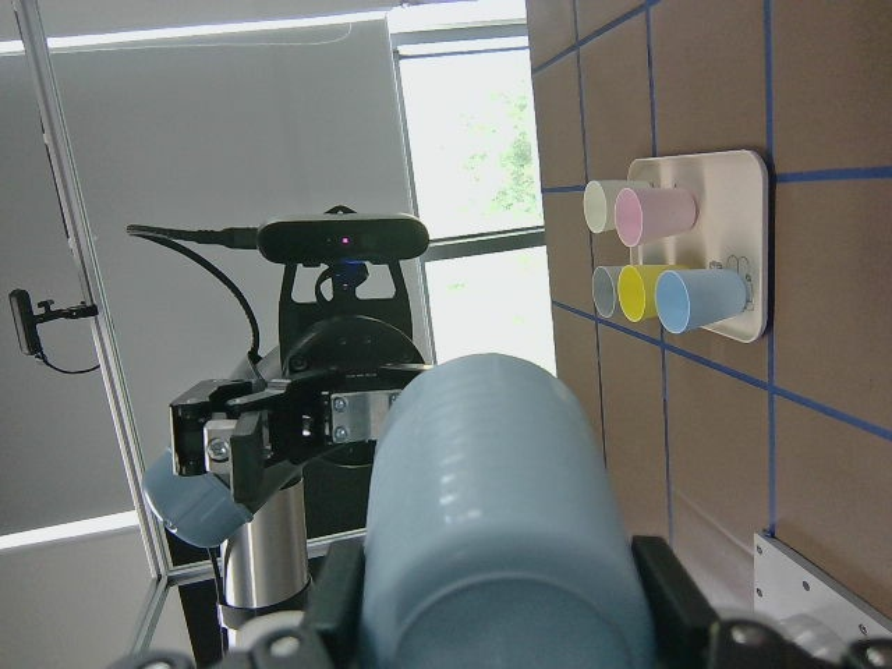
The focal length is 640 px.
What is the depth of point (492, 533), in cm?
11.1
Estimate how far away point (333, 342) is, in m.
0.307
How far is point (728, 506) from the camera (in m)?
0.874
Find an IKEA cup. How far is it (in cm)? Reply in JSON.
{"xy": [636, 286], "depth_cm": 85.5}
